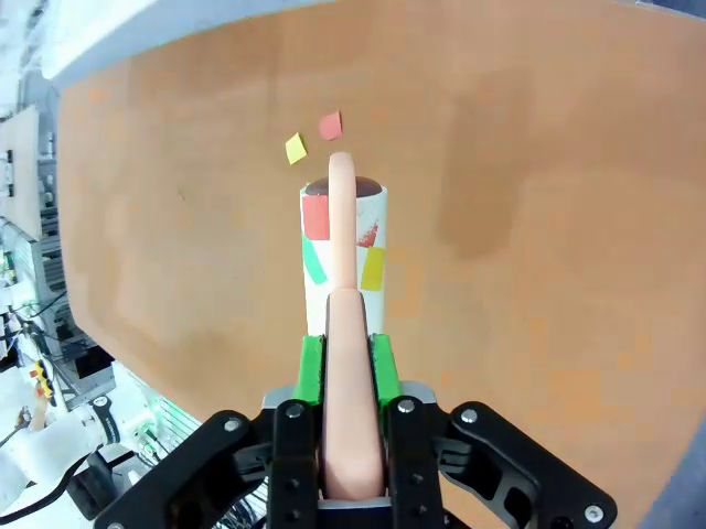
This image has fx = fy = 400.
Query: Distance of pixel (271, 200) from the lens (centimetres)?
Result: 41.9
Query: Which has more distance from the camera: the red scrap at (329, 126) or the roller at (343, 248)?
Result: red scrap
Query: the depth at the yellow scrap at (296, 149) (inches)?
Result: 15.3
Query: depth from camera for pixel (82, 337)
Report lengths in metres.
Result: 1.709
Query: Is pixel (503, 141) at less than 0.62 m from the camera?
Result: yep
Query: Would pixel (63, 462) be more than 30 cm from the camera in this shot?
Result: yep
